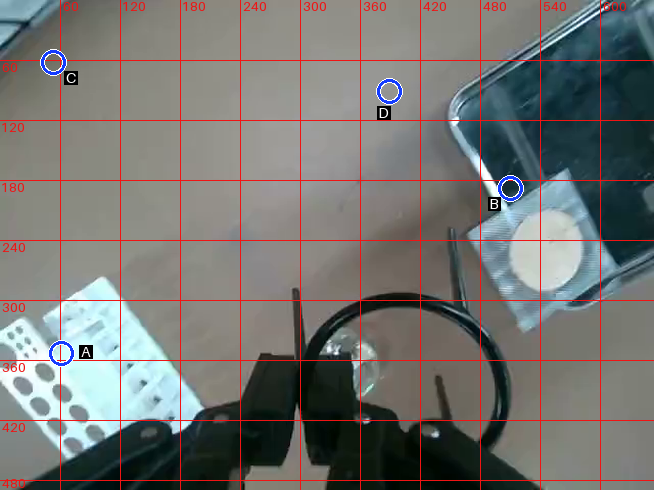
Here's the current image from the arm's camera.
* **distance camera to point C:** 16.7 inches.
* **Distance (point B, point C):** 20.0 inches.
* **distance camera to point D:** 15.7 inches.
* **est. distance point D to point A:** 17.4 inches.
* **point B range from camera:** 16.2 inches.
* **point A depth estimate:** 16.6 inches.
